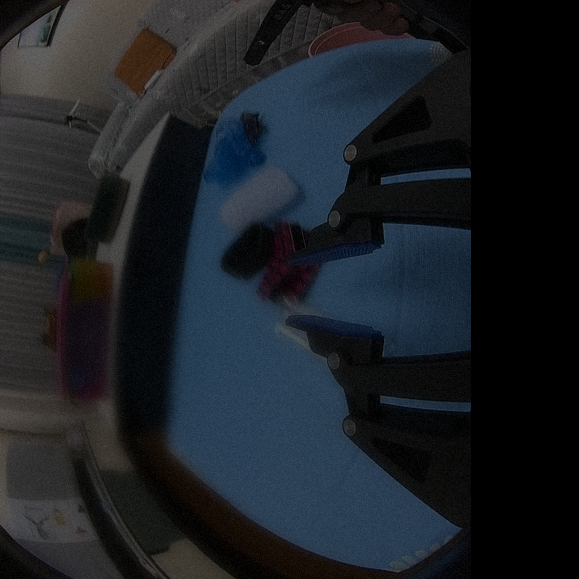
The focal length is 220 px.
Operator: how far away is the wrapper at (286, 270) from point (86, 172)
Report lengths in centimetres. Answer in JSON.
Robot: {"estimate_cm": 229.9}
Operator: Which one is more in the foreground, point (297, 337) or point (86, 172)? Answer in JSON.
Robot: {"estimate": "point (297, 337)"}
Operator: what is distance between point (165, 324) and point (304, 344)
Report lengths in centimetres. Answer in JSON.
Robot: {"estimate_cm": 23.1}
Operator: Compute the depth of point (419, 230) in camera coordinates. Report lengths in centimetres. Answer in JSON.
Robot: {"estimate_cm": 12.2}
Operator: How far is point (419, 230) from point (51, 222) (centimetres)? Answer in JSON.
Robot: {"estimate_cm": 228.0}
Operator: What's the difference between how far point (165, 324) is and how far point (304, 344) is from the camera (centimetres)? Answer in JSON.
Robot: {"estimate_cm": 15.6}
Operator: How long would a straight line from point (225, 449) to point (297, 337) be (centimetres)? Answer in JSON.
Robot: {"estimate_cm": 17.8}
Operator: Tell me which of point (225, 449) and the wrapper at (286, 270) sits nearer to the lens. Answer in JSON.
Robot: {"estimate": "wrapper at (286, 270)"}
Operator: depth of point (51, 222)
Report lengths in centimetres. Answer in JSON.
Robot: {"estimate_cm": 142.1}
